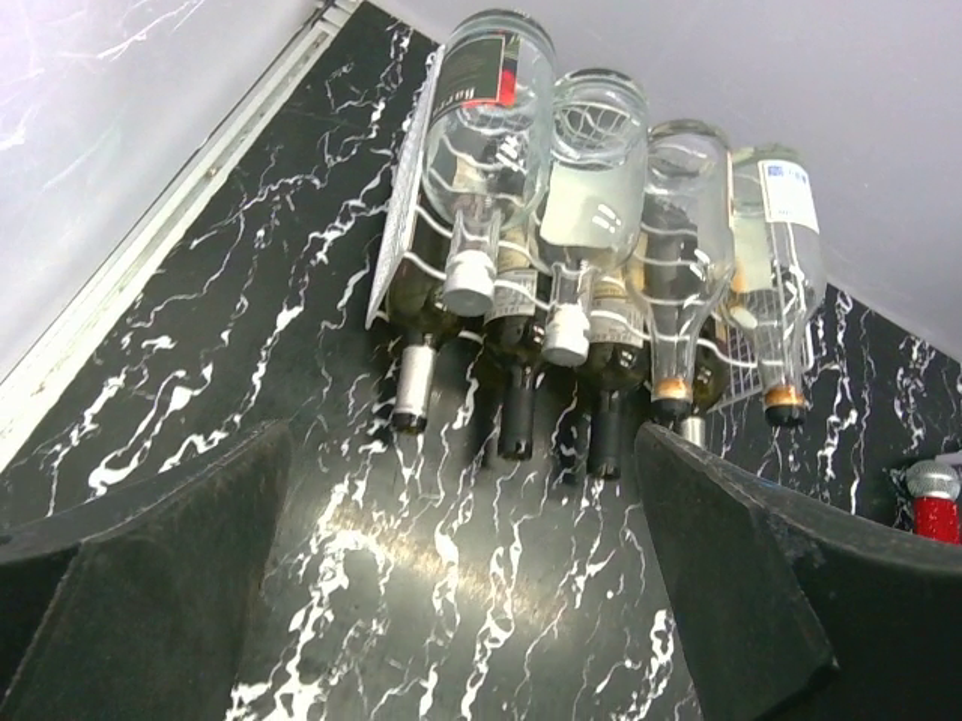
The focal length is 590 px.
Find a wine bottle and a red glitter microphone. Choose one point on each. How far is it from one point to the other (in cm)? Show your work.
Wine bottle: at (516, 322), depth ≈ 50.7 cm
Red glitter microphone: at (934, 484), depth ≈ 66.5 cm
Offset across the image ≈ 52.1 cm
Depth offset = 66.5 − 50.7 = 15.8 cm
Distance = √(offset across the image² + depth offset²) = √(52.1² + 15.8²) = 54.4 cm
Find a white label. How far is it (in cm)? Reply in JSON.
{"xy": [786, 191], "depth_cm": 49.9}
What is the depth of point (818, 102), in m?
0.620
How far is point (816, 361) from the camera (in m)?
0.729
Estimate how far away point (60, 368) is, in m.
0.437
